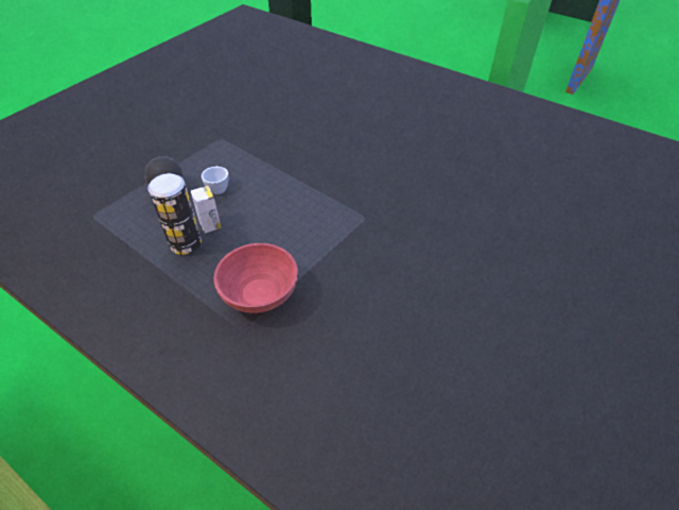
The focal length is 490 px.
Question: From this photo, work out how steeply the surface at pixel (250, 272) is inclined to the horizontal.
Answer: About 38 deg.

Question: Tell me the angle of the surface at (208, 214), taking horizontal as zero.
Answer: About 90 deg.

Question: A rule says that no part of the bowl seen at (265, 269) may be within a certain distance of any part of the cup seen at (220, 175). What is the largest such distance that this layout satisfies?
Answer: About 185 millimetres.

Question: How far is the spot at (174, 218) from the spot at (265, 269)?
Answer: About 159 millimetres.

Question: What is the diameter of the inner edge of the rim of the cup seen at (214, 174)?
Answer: About 44 millimetres.

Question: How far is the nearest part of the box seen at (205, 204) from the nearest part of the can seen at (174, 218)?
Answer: About 12 millimetres.

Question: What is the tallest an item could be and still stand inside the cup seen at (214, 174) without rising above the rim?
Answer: About 31 millimetres.

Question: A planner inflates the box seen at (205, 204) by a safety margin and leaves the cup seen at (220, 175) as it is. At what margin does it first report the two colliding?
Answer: About 53 millimetres.

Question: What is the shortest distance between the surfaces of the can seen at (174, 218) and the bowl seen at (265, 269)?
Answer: About 83 millimetres.

